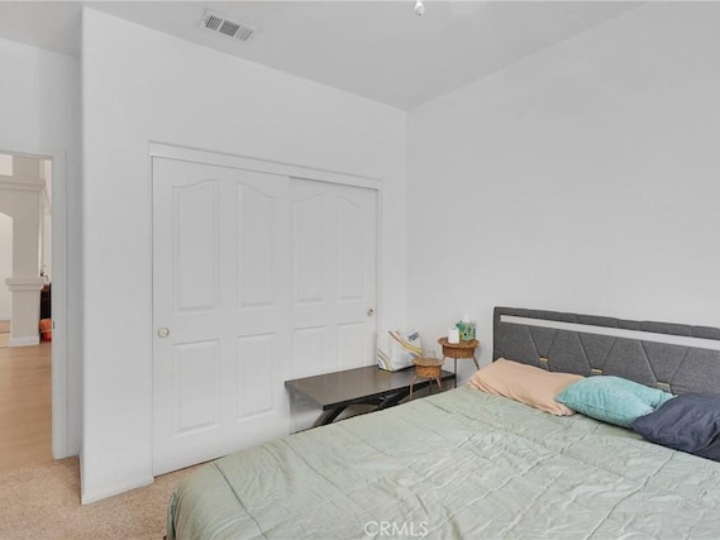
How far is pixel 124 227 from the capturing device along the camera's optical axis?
2.34 meters

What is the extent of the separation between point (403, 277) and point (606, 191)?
1.77m

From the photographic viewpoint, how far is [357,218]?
341 centimetres

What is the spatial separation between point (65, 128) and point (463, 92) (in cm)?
279

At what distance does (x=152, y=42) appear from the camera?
241 cm

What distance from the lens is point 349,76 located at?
2.98 m

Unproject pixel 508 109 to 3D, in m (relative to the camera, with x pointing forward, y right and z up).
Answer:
(2.78, 1.03, 1.11)

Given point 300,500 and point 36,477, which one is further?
point 36,477

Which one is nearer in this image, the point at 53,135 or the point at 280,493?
the point at 280,493

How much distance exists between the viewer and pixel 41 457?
106 inches

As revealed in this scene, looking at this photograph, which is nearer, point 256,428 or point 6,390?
point 256,428

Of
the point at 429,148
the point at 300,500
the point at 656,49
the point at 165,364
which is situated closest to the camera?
the point at 300,500

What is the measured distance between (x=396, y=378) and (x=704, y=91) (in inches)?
97.1

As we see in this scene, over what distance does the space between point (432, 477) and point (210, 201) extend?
6.90ft

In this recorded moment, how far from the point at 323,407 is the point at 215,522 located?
1375mm

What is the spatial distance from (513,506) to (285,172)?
245cm

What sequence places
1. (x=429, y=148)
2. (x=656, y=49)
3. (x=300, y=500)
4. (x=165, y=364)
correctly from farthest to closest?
1. (x=429, y=148)
2. (x=165, y=364)
3. (x=656, y=49)
4. (x=300, y=500)

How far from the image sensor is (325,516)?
1.20 metres

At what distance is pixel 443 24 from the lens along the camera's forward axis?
233 cm

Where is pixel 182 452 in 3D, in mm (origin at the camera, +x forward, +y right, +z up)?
(2563, -1115, -1148)

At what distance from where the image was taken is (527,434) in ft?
5.82

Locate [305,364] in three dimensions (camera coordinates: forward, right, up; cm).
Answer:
(312, -42, -73)

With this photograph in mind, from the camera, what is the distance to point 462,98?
3100 millimetres
